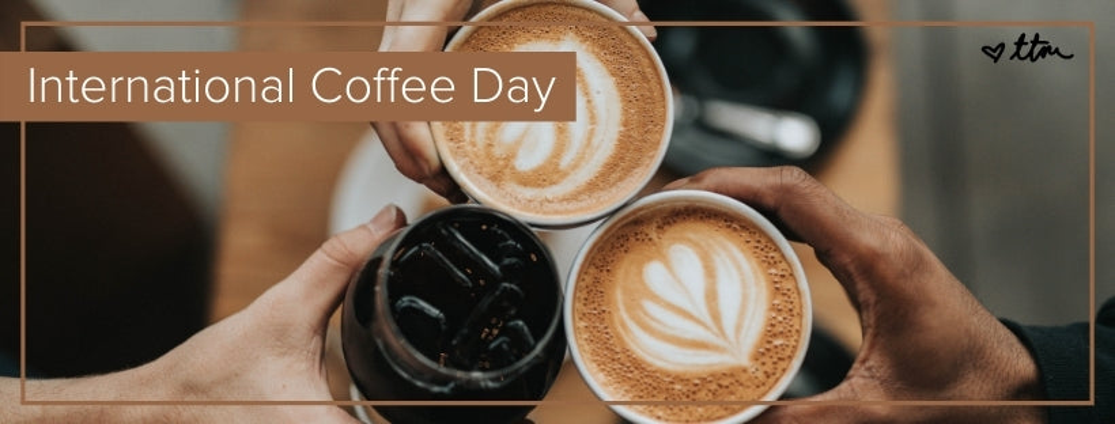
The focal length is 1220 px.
<question>How wide does the cup rim at (450, 370) measure, in millimetres? No need to be exact.</question>
<answer>67 mm.</answer>
<question>Where along the depth axis is the cup rim at (450, 370), counting from the camera, in millimetres? No need to be exact.</question>
<answer>436 mm.</answer>
